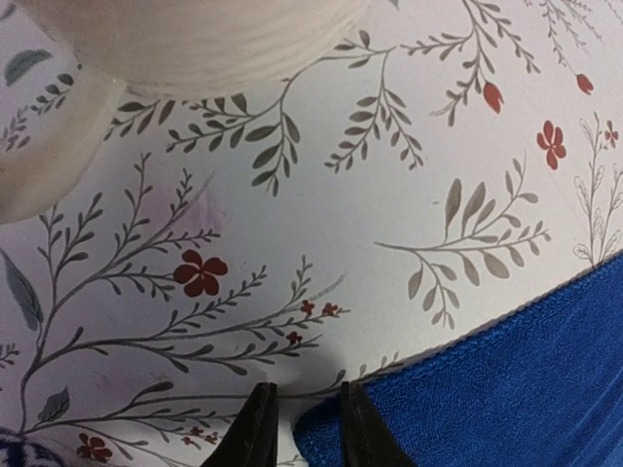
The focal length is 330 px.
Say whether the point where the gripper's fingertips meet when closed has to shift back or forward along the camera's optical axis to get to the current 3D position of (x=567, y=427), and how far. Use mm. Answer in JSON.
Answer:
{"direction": "forward", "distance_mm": 18}

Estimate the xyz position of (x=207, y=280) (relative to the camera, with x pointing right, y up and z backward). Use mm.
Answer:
(-28, -15, -90)

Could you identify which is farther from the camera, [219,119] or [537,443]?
[537,443]

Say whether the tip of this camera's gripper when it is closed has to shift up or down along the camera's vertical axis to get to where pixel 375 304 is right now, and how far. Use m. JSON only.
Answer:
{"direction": "up", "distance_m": 0.030}

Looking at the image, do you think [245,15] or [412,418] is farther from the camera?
[412,418]

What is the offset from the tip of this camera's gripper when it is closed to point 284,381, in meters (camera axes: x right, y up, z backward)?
(-0.008, 0.005, -0.001)

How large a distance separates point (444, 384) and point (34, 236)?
0.481 ft

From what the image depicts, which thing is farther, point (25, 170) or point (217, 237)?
point (217, 237)

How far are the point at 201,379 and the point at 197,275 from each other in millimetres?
34

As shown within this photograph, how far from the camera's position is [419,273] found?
0.095 meters

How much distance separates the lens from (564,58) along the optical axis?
9.4 cm

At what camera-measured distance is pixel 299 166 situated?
0.089 m

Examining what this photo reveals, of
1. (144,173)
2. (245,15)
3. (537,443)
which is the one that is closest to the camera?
(245,15)

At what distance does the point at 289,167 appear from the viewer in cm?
8.9

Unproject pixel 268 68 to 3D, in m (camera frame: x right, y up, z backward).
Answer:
(-0.010, 0.038, -0.073)

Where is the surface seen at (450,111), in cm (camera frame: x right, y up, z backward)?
(4.4, 3.6, -9.2)

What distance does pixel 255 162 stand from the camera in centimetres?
8.8

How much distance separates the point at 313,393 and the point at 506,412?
0.272 ft

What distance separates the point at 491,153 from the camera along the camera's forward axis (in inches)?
3.71

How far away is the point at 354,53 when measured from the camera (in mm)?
87

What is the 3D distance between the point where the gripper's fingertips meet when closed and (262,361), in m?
0.019

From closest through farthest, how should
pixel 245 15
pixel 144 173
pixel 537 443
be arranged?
pixel 245 15 → pixel 144 173 → pixel 537 443

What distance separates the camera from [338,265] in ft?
0.304

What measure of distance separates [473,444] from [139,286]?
139 millimetres

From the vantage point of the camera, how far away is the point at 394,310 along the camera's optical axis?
9.6cm

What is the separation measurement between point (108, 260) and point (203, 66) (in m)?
0.062

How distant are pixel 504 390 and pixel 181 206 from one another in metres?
0.132
